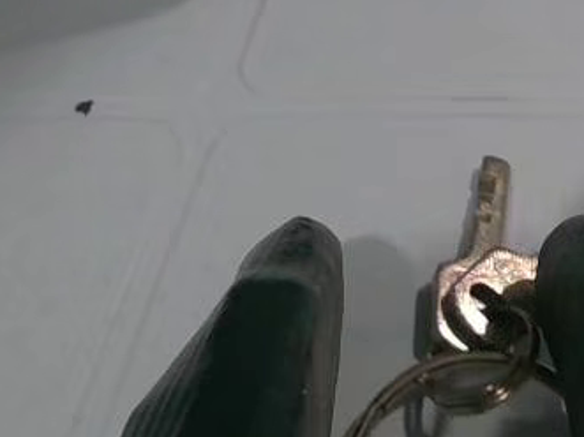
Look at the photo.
Operator: Q: distance between point (297, 393) and point (380, 92)? (Unit: millimetres) Number only.
Robot: 87
Operator: Distance of point (297, 393) from the lens? (Unit: millimetres) Number only.
Robot: 67
Operator: Find how much deeper point (441, 108) is than point (544, 311) in this image. (Unit: millimetres) Number only.
Robot: 42
Operator: What is the distance between the camera and point (131, 0)? (Unit: millimetres) Number only.
Robot: 170
